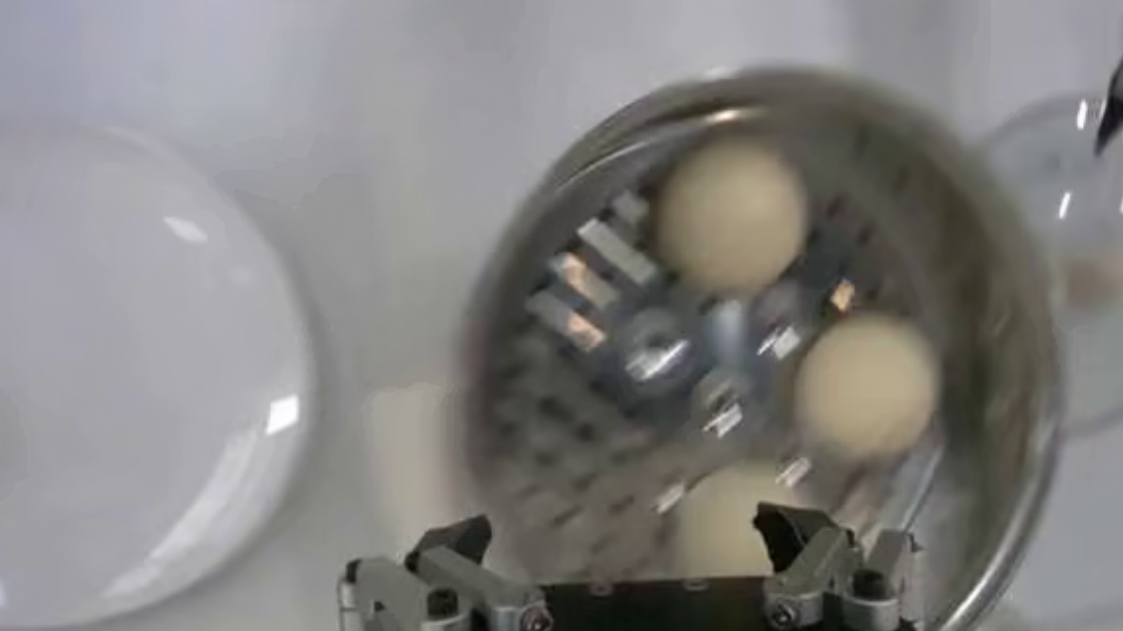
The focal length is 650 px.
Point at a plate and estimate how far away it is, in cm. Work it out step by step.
Location: (137, 373)
Edge pixels: (134, 137), (134, 610)
Span in pixels = 610 - 137 = 473 px
True span ≈ 30.9 cm
Depth = focal length × true span / span in pixels = 650 × 30.9 / 473 = 42.5 cm
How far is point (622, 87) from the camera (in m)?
0.48
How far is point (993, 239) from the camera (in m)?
0.32
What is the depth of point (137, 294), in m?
0.42
